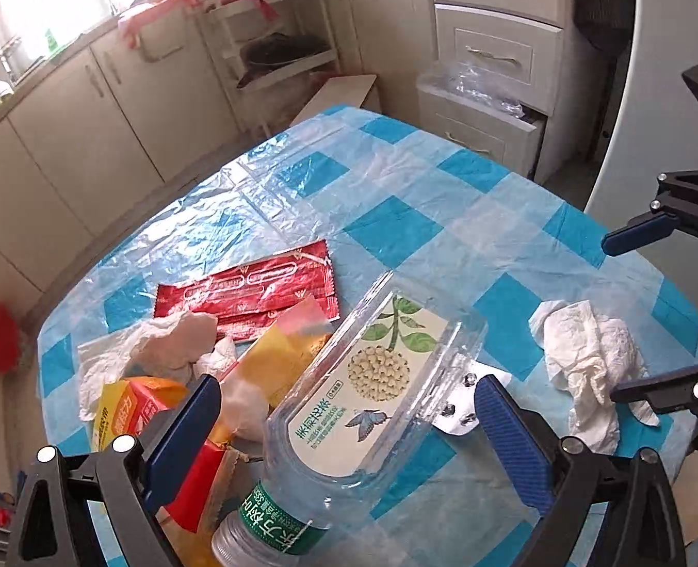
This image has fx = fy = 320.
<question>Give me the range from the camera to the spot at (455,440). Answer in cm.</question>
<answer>15 centimeters.</answer>
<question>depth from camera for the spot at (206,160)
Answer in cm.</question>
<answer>113 centimeters.</answer>
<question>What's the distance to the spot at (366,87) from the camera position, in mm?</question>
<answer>810 millimeters.</answer>
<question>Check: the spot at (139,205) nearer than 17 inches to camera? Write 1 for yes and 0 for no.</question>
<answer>0</answer>
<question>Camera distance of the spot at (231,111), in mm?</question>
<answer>1054 millimeters.</answer>
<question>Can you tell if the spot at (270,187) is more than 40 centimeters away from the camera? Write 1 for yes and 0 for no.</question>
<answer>0</answer>
